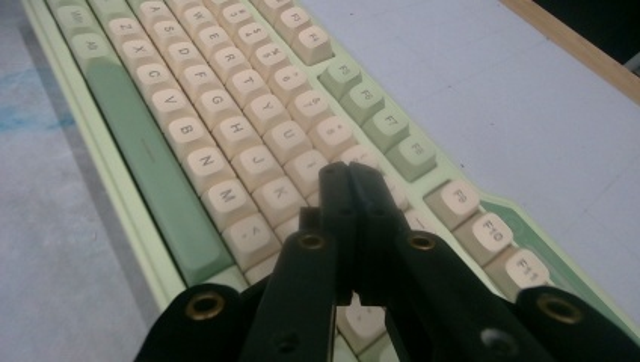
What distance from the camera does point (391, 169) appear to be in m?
0.153

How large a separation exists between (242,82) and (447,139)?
135 mm

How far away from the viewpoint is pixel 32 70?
0.181 meters

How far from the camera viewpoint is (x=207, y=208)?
0.433 ft

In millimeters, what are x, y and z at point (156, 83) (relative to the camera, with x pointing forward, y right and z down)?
(154, -77, -46)

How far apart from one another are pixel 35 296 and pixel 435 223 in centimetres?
16.3

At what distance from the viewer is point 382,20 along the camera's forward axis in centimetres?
27.3

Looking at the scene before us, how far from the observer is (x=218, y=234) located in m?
0.127

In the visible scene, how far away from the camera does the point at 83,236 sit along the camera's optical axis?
0.141 meters

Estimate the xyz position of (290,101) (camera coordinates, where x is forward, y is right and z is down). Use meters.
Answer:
(0.162, -0.014, -0.039)

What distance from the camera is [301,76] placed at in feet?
0.547

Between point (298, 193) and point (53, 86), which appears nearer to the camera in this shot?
point (298, 193)

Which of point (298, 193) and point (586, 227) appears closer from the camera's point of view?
point (298, 193)

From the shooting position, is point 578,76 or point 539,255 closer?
point 539,255

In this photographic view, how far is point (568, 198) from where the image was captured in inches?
8.19

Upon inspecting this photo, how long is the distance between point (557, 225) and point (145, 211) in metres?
0.222

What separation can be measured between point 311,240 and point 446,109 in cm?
19.0

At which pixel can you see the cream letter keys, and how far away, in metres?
(227, 136), 0.146 metres
